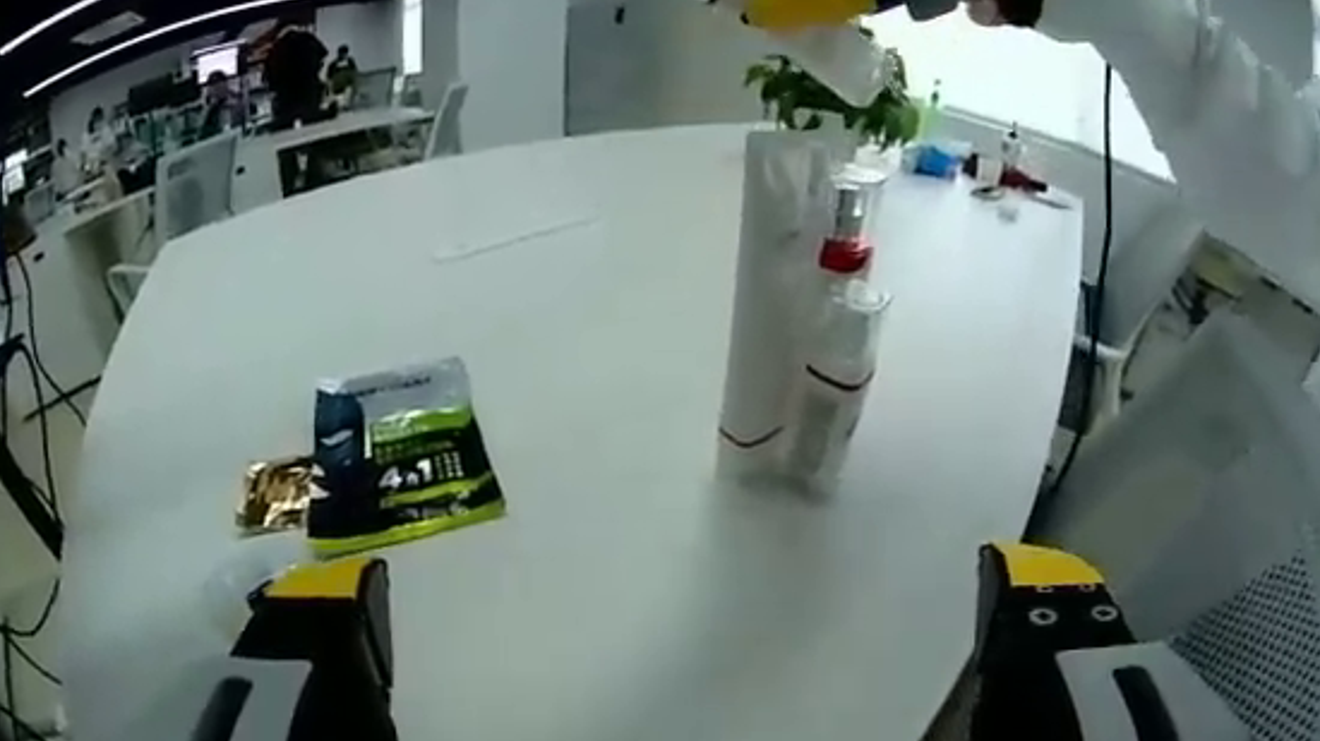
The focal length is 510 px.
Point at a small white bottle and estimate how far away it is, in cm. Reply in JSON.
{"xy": [846, 334], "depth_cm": 21.6}
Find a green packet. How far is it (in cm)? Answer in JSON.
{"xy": [404, 466], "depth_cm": 26.3}
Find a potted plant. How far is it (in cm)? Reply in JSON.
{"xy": [798, 101], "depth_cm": 100.8}
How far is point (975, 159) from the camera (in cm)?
123.9
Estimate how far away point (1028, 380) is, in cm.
37.8
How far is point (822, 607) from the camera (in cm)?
20.7
